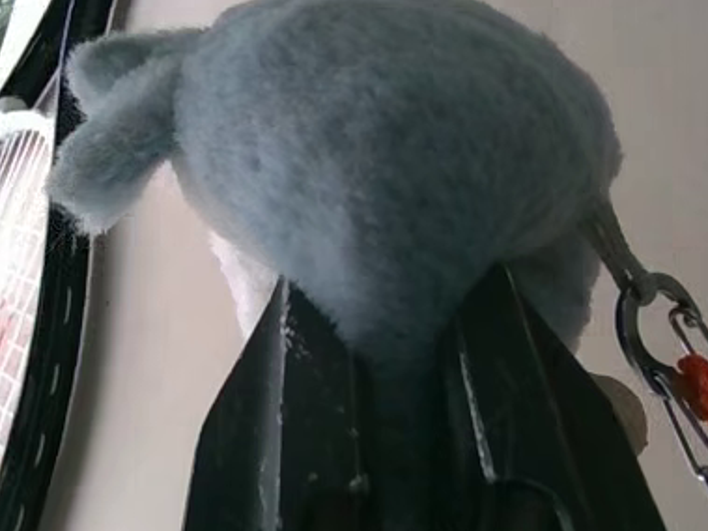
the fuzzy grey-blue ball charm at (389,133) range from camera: 6.7 centimeters
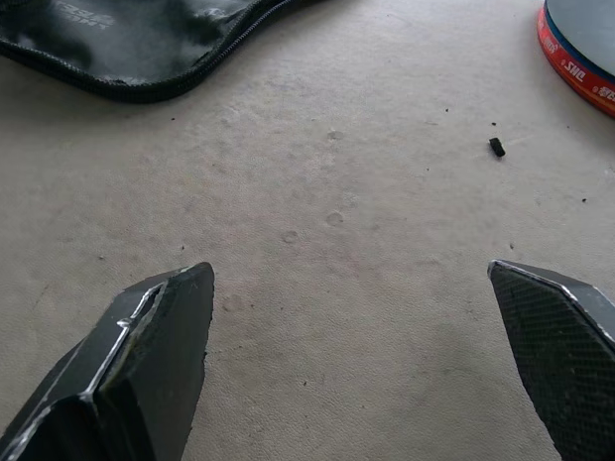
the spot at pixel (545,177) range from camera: 14.8 centimeters
